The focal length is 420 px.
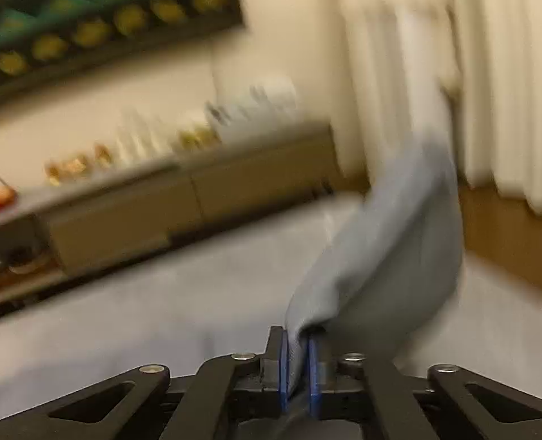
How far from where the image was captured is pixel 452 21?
1.447 meters

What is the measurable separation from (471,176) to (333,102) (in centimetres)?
71.6

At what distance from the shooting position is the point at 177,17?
1551 millimetres

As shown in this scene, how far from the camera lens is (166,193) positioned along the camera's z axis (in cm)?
149.1

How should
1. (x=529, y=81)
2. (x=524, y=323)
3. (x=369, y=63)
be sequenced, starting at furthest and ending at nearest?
(x=369, y=63)
(x=529, y=81)
(x=524, y=323)

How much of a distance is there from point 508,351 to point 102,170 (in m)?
1.687

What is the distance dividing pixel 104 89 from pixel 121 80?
8.2cm

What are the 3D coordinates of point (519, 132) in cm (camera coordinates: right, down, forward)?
(96.4, -36.3, 144.3)

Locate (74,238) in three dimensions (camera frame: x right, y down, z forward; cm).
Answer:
(-72.0, 5.5, 143.6)

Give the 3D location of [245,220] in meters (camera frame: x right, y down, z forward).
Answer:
(-0.099, 0.001, 1.670)

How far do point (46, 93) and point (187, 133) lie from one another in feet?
2.148

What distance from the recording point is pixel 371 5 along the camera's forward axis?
4.956ft

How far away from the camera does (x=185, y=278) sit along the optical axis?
61.6 cm

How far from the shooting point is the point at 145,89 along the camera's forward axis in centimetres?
168.3

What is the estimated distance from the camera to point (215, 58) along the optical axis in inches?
67.61

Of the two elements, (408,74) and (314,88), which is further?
(314,88)

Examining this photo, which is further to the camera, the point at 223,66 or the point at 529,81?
the point at 223,66

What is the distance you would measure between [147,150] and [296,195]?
0.627 metres

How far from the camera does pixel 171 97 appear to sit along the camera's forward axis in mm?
1725

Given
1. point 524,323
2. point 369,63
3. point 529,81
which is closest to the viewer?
point 524,323

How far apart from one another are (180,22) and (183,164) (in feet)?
1.978

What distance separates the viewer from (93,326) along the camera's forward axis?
1.812ft

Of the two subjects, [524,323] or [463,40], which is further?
[463,40]
